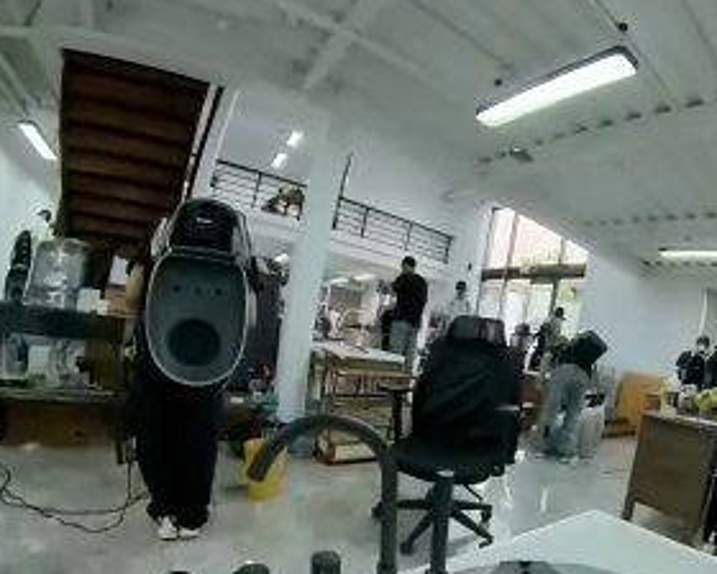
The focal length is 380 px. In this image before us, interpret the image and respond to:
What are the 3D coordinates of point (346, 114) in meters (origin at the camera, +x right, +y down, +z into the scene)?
(-0.151, -1.435, 3.358)

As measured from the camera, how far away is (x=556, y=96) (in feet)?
6.78

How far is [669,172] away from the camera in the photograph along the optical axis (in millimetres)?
2731

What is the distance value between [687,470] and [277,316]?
326.7cm

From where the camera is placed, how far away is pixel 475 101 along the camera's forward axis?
2.95 meters

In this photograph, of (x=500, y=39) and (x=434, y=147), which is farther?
(x=434, y=147)

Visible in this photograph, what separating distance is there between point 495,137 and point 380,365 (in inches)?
88.59

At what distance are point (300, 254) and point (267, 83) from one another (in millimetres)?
1329

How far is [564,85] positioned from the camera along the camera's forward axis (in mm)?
1956

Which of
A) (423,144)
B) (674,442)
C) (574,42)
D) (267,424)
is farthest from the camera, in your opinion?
(423,144)

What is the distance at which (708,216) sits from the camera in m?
3.09

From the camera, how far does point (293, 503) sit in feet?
6.45

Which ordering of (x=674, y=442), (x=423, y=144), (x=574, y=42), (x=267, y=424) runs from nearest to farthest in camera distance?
(x=674, y=442) < (x=574, y=42) < (x=267, y=424) < (x=423, y=144)

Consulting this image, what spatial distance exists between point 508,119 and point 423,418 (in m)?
2.02

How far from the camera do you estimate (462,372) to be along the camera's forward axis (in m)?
1.96

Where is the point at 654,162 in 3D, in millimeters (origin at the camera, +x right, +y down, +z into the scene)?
(2409, -1241, 2721)

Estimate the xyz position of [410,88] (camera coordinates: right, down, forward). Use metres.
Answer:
(0.327, -1.581, 3.074)

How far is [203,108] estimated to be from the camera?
11.855 ft

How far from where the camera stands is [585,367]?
2.97 metres

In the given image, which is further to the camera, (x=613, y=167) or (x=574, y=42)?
(x=613, y=167)

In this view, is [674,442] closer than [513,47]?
Yes

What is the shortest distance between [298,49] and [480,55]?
1.33 metres

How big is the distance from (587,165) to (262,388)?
3534 mm
